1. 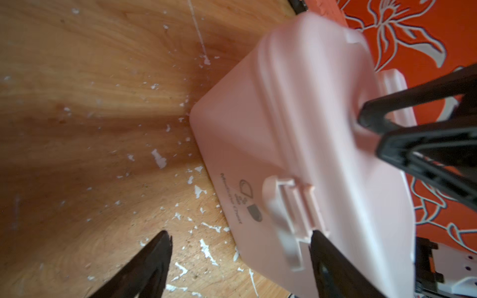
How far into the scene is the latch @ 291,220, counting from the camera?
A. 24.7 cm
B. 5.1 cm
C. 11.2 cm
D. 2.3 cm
C
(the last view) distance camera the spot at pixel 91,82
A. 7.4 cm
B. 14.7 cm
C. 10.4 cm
B
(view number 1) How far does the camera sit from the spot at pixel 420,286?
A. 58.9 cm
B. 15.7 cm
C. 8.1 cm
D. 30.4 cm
D
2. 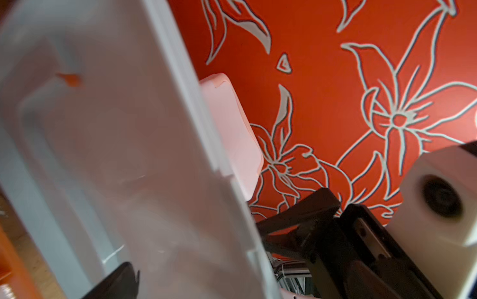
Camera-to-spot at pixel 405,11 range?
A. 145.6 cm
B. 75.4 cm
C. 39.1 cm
C
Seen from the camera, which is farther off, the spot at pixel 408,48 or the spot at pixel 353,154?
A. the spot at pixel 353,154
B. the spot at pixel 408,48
A
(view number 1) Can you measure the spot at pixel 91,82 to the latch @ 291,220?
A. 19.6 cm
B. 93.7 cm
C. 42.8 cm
A
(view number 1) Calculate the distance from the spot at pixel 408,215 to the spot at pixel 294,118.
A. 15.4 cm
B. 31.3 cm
A
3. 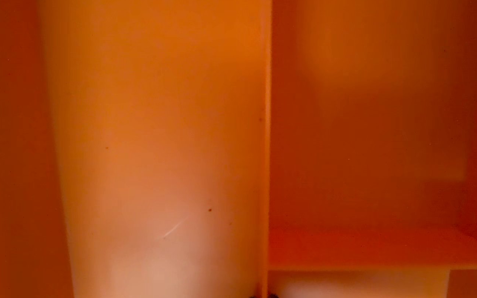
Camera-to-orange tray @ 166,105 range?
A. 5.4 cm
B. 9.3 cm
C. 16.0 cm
B
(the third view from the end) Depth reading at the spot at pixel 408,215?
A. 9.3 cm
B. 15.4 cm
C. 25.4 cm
B
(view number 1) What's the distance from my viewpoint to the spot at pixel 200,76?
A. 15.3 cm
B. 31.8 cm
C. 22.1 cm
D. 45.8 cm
C
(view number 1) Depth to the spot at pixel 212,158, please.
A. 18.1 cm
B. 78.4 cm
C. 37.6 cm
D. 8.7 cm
A
